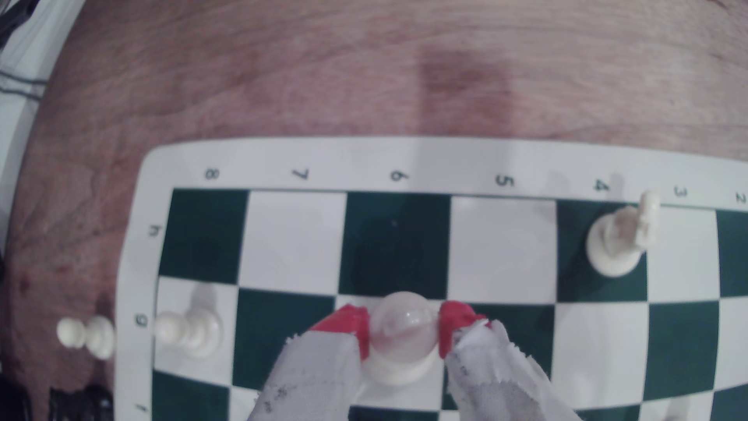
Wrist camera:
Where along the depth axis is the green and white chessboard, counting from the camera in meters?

0.169

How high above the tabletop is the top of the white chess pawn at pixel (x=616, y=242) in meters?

0.038

